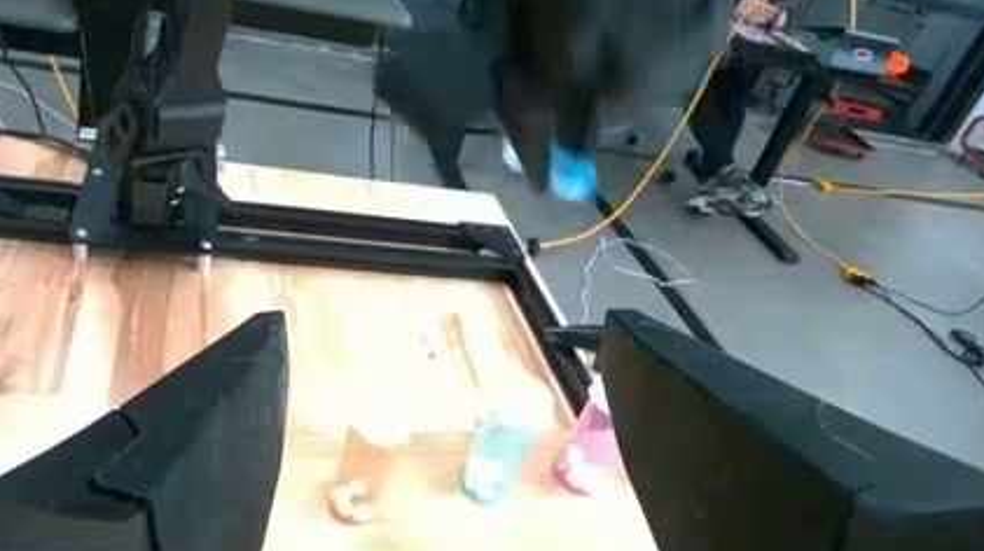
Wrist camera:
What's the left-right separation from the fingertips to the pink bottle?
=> right 8.7 cm
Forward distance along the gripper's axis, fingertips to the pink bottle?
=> ~20.7 cm
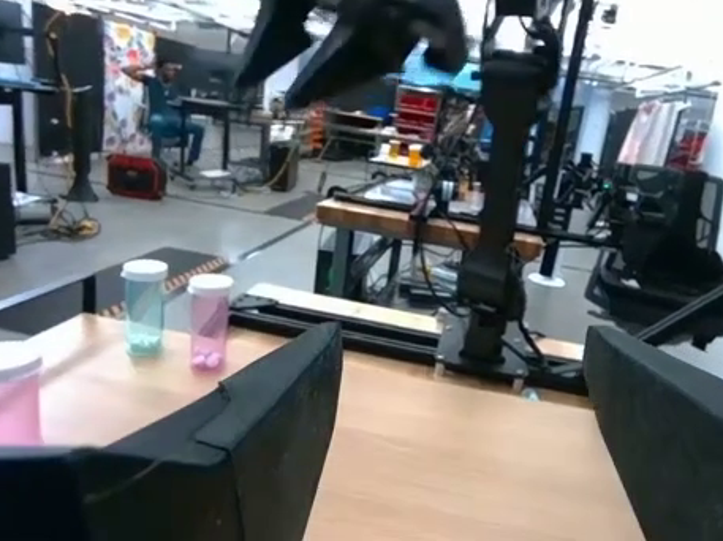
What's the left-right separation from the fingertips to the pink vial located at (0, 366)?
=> left 18.7 cm
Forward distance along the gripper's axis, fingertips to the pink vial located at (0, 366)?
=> ~8.4 cm
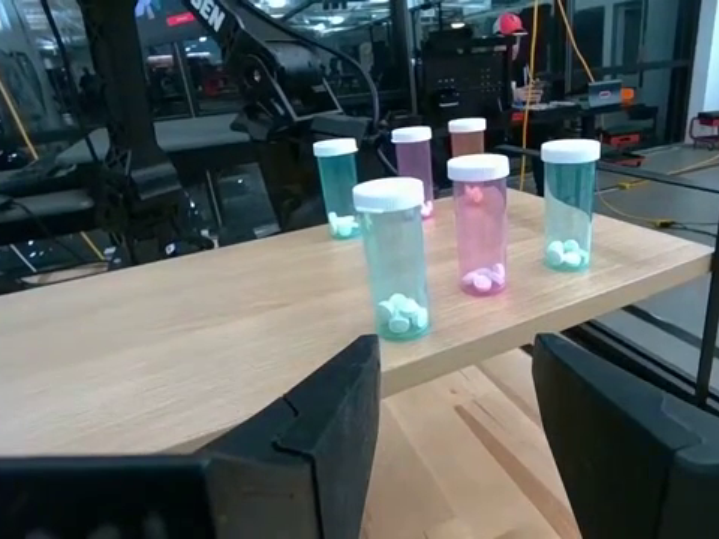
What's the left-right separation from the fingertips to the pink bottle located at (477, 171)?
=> right 1.4 cm
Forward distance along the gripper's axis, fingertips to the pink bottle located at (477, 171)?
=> ~11.4 cm
